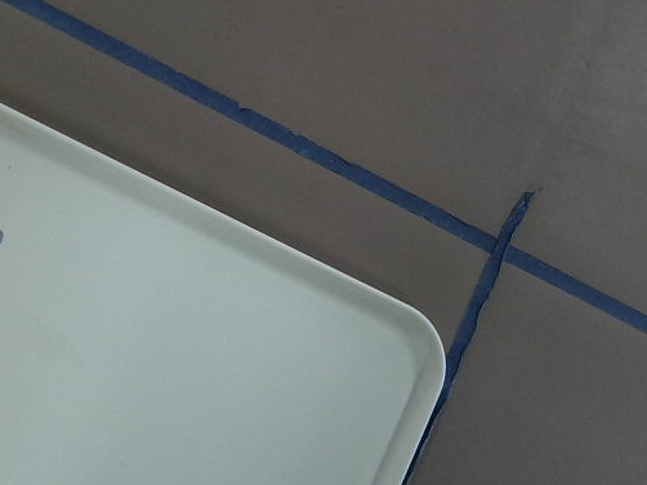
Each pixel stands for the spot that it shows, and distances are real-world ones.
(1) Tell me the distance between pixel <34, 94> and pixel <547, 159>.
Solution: 28.4 centimetres
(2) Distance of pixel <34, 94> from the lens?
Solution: 30.7 centimetres
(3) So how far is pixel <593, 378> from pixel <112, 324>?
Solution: 26.8 centimetres
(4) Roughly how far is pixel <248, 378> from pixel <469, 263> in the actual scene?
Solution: 13.8 centimetres
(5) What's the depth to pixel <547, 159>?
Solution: 35.1 centimetres
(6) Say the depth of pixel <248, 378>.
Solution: 31.3 centimetres
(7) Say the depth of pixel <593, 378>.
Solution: 34.6 centimetres
